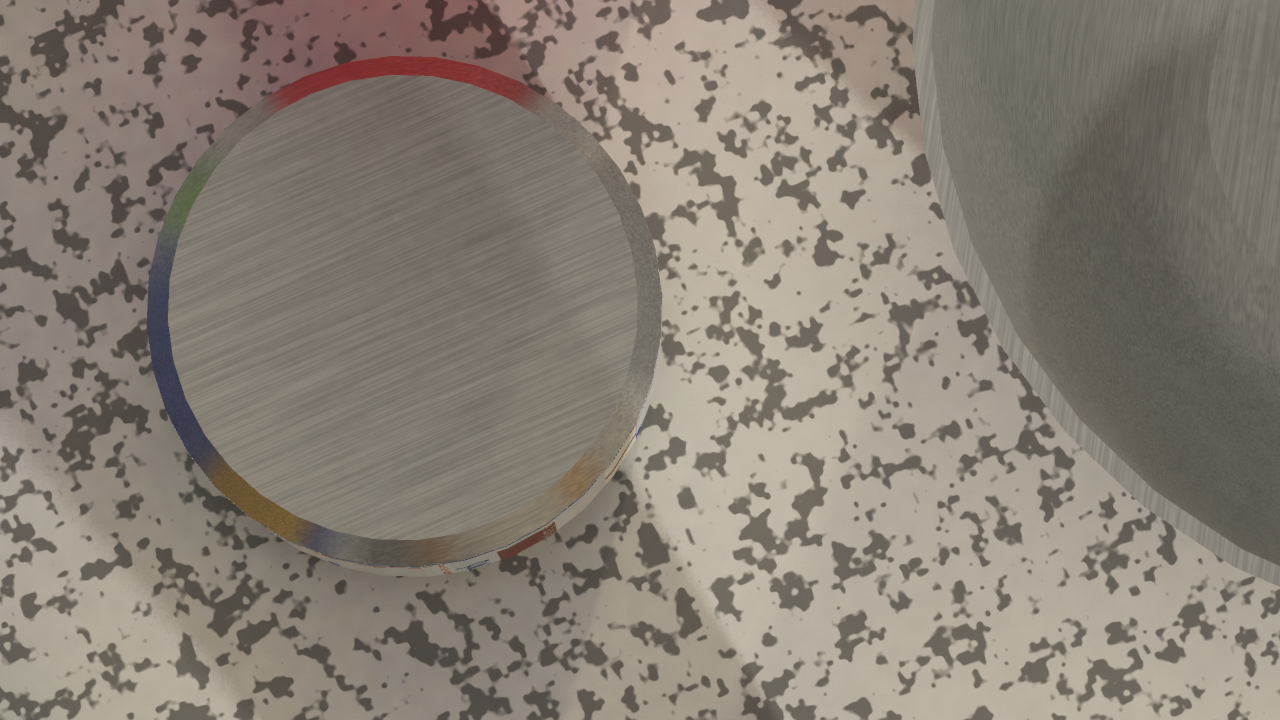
1. I need to know if the can at (406, 315) is closer than 30 inches to the camera. Return a boolean.
true
2. Say how far the can at (406, 315) is from the point at (1046, 507). Give it in inches. Number only.
4.6
3. In this picture, how far from the camera is the point at (829, 207) (inches)? Number only.
24.5
4. Depth to the point at (550, 420), please. Give it in inches. Number only.
22.9
5. How far off is the point at (936, 9) from whoever took this picture (inches)? Number only.
22.1
